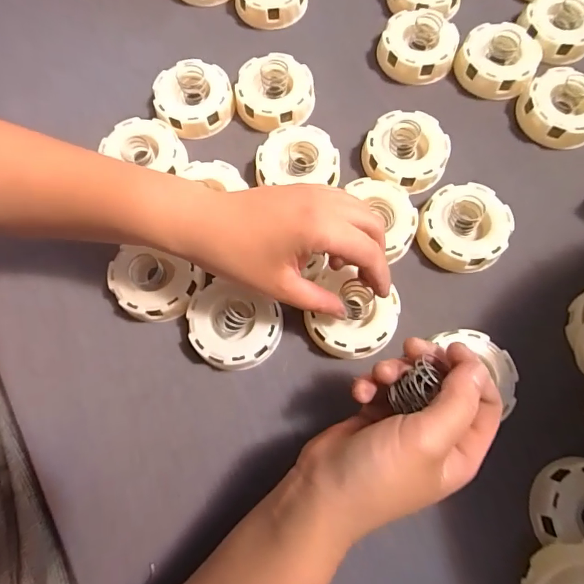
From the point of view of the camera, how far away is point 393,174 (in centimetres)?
33.0

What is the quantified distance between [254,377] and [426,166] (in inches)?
8.17

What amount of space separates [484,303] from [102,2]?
46.0 cm

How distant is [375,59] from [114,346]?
1.096 ft

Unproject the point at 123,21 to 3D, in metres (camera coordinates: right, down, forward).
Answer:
(-0.165, -0.265, 0.415)

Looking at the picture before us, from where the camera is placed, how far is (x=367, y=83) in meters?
0.378

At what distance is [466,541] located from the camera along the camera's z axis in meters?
0.280

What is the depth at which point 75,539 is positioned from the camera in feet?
0.894

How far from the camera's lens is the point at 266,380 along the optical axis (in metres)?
0.302

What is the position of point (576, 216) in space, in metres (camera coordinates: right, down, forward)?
(0.225, -0.060, 0.335)

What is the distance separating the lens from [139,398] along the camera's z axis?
30.0cm

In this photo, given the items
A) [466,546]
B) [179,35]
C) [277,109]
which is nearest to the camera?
[466,546]

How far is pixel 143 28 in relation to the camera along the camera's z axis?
1.344 ft

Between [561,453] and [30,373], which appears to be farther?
[30,373]

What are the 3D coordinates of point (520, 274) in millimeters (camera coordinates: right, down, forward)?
(174, -13, 323)

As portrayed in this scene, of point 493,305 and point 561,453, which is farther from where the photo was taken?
point 493,305

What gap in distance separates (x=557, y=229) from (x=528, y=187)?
4.1 centimetres

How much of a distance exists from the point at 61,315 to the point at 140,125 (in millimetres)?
165

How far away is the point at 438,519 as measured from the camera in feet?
0.943

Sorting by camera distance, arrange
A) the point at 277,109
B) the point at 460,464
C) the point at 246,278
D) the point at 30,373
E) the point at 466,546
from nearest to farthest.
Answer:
the point at 460,464 < the point at 246,278 < the point at 466,546 < the point at 30,373 < the point at 277,109

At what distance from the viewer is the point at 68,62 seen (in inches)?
16.01

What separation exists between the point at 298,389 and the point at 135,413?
11.5 centimetres

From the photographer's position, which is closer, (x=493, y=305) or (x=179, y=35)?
(x=493, y=305)
